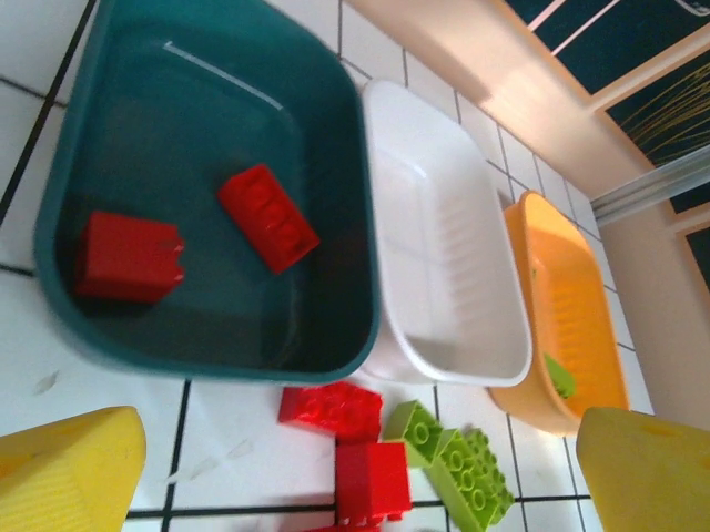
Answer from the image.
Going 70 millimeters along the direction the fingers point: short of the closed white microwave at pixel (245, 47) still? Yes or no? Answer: I can't answer that: there isn't a closed white microwave in the photo.
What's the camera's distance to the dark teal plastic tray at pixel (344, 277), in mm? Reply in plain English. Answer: Somewhere near 271 millimeters.
